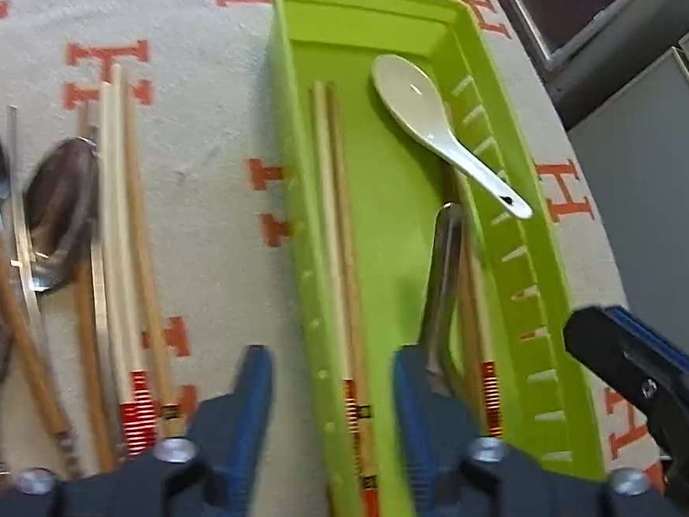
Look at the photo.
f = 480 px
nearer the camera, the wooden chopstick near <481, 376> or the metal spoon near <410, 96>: The wooden chopstick
